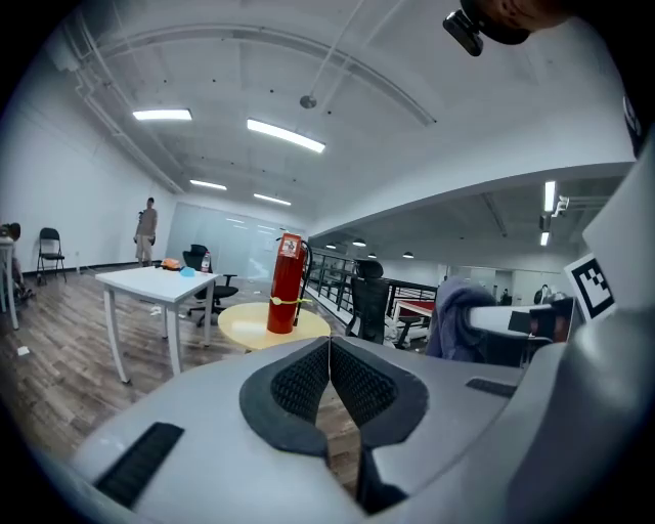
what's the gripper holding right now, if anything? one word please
nothing

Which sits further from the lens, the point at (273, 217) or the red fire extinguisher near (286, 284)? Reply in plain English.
Of the red fire extinguisher near (286, 284) and the point at (273, 217), the one farther from the camera is the point at (273, 217).

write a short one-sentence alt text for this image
a gripper's open jaws face a red fire extinguisher on a round yellow table in a spacious white-walled room.

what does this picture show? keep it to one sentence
a wide fisheye view from a gripper in a large room with wood-look flooring, where a red fire extinguisher stands on a round yellow table near a white table, some chairs and a person standing in the back.

